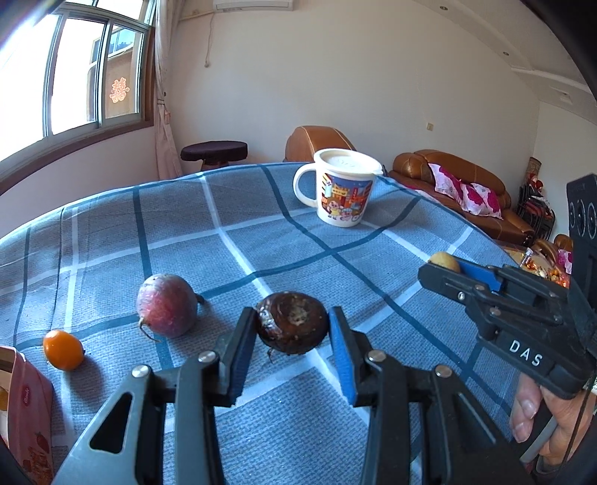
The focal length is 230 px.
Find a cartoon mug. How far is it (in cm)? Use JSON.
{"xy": [345, 174], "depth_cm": 27.6}
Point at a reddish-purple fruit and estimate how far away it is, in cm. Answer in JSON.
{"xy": [166, 300], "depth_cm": 14.2}
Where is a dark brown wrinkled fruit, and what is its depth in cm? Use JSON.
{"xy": [293, 320], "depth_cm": 11.1}
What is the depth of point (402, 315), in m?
0.203
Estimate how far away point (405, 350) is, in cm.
16.9
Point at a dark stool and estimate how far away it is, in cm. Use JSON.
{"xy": [212, 152], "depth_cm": 167.6}
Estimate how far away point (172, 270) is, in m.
0.224
